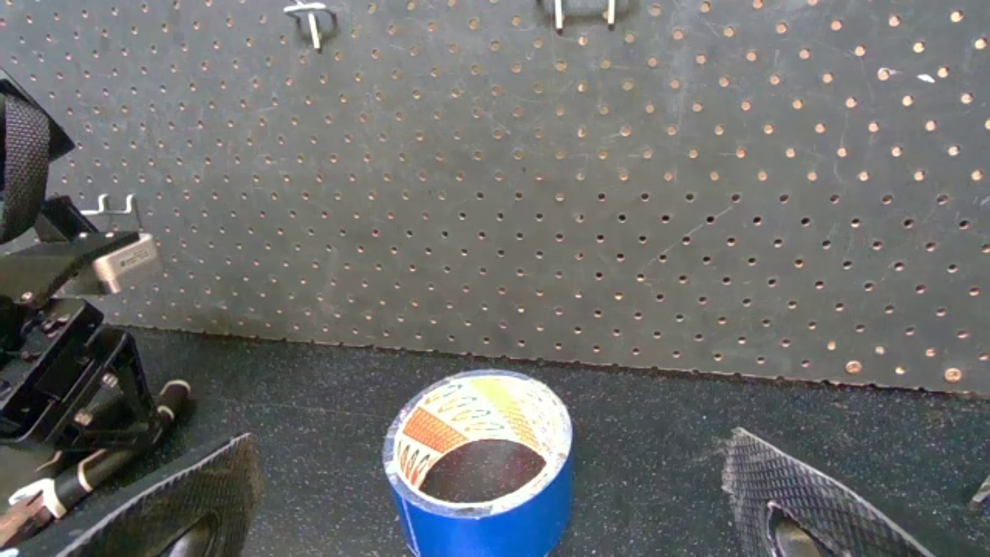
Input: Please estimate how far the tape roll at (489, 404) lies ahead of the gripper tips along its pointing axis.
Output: 142 millimeters along the approach axis.
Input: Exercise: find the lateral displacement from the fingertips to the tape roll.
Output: 5 millimeters left to line up with the tape roll.
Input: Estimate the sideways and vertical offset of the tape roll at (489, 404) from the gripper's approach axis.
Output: To center the tape roll at (489, 404) on the tool axis, the gripper moves 5 millimeters left and 118 millimeters down.
